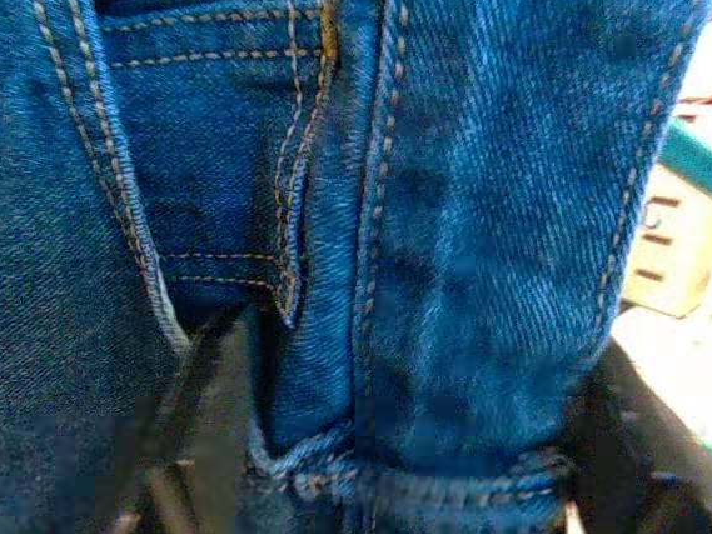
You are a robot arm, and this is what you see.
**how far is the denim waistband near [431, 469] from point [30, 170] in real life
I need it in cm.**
8.5 cm.

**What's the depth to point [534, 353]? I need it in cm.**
7.6 cm.

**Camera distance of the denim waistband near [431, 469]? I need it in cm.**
8.3 cm.

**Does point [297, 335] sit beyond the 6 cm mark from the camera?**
Yes.

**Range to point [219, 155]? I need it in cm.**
9.1 cm.

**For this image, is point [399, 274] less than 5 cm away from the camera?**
No.

